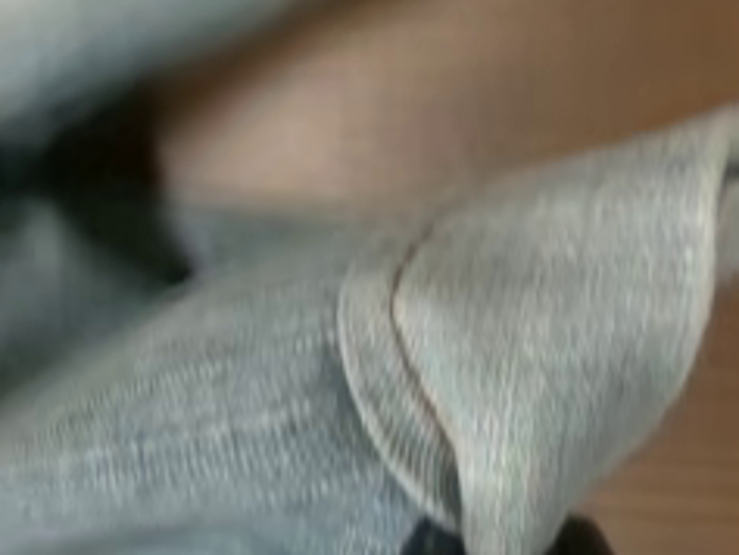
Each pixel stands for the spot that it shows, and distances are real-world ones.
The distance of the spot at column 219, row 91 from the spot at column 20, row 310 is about 9 cm.
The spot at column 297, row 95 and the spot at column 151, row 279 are 7 cm apart.
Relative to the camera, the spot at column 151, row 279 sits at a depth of 31 cm.
